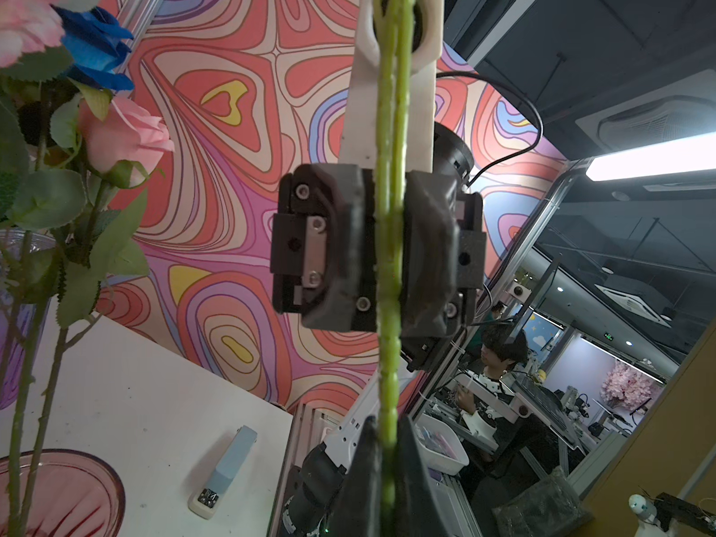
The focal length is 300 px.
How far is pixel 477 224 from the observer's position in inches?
5.84

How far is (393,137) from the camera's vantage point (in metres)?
0.078

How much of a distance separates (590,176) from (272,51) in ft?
2.577

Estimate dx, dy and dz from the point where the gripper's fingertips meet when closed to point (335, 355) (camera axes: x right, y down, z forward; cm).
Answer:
(-6.5, 17.2, 73.8)

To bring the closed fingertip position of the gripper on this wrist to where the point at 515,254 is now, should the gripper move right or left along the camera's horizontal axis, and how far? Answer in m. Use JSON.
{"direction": "right", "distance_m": 0.425}

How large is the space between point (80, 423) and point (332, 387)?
504 millimetres

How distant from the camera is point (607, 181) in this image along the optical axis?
62.0 cm

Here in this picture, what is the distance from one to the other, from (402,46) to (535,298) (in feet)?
2.322

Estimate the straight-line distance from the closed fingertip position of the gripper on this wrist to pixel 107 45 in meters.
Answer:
0.252

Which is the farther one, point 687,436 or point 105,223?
point 687,436

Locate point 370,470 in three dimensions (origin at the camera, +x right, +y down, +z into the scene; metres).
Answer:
(0.003, 0.045, 0.072)

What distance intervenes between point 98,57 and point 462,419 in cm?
154.1

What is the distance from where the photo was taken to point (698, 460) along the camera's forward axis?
1568 millimetres

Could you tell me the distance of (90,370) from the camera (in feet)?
1.930

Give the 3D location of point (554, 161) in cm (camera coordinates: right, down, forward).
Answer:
(53.5, -27.2, 76.6)

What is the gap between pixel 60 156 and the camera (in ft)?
0.706

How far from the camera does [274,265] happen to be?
0.495 ft

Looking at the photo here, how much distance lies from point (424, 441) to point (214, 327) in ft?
2.392

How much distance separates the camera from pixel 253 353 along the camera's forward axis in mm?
819

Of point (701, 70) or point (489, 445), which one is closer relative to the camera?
point (489, 445)

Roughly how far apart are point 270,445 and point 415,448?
0.695 meters

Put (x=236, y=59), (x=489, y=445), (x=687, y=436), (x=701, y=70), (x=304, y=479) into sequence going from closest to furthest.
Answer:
(x=304, y=479) < (x=236, y=59) < (x=489, y=445) < (x=701, y=70) < (x=687, y=436)

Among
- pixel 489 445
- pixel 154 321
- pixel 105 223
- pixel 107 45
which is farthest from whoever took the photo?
pixel 489 445

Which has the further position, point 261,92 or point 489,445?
point 489,445

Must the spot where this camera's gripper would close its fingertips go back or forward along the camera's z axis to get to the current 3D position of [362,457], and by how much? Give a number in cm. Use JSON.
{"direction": "back", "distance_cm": 1.8}

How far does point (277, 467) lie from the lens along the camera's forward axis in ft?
2.060

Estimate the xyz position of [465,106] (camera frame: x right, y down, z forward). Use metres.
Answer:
(0.274, -0.382, 0.730)
